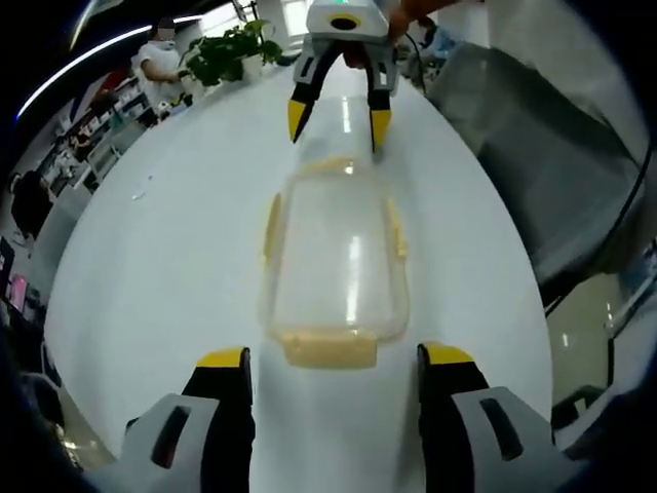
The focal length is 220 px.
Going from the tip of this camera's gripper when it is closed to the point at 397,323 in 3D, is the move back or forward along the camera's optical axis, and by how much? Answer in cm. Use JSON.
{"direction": "forward", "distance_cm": 2.2}

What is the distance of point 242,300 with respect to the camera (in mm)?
167

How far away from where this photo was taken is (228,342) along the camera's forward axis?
148 millimetres

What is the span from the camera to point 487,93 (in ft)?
0.762

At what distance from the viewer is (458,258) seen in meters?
0.167

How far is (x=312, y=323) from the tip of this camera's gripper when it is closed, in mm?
32

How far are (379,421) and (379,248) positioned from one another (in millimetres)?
137

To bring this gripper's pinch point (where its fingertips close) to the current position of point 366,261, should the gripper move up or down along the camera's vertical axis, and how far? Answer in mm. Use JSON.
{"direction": "up", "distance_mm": 39}

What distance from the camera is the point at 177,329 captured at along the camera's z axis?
15.5cm

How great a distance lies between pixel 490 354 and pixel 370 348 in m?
0.099

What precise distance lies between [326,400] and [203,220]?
22.6cm

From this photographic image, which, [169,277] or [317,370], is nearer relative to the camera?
[317,370]

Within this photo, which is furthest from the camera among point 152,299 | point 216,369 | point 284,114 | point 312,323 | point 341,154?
point 284,114

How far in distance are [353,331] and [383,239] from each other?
0.082 metres

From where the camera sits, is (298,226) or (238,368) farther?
(298,226)

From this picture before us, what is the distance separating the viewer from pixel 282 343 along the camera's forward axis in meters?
0.142

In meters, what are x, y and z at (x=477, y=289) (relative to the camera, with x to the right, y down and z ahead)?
(0.119, 0.035, 0.150)

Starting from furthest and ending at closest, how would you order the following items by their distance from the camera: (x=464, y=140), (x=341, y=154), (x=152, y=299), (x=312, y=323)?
(x=464, y=140), (x=341, y=154), (x=152, y=299), (x=312, y=323)

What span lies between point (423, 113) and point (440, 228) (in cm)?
26.9

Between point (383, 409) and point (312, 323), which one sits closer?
point (383, 409)

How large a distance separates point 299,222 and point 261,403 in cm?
16.0

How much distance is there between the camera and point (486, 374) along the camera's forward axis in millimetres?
113

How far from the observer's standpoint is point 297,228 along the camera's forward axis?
0.200 meters

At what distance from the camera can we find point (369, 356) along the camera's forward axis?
13.1cm

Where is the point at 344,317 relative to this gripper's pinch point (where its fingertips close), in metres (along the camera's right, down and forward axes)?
(0.010, 0.001, 0.028)

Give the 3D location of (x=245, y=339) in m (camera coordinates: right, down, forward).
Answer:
(-0.069, 0.071, 0.149)

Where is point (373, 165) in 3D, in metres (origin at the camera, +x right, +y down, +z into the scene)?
(0.045, -0.095, 0.240)
